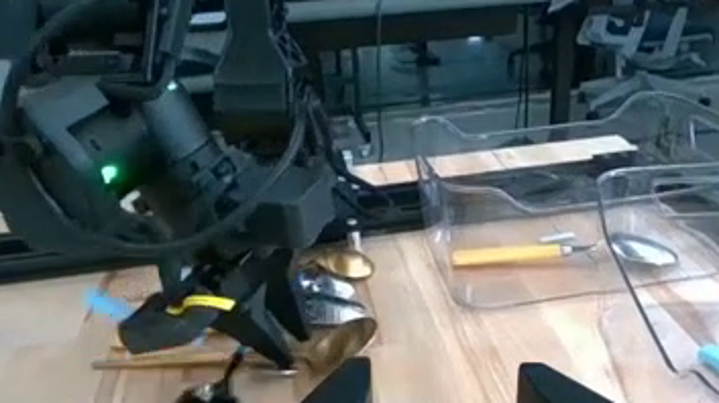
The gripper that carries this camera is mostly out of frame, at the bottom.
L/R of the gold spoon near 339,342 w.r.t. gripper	Left
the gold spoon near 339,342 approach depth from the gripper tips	0.33 m
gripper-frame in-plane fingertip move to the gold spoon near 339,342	0.06 m to the left and 0.16 m down
